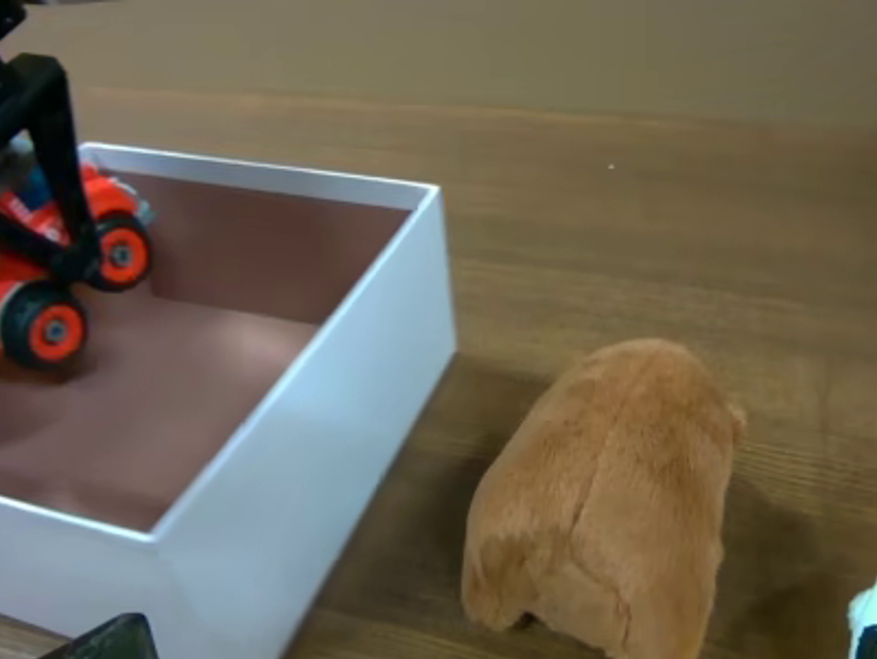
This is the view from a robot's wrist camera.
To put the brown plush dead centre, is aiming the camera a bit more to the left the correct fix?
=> No
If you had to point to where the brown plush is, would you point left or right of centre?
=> Right
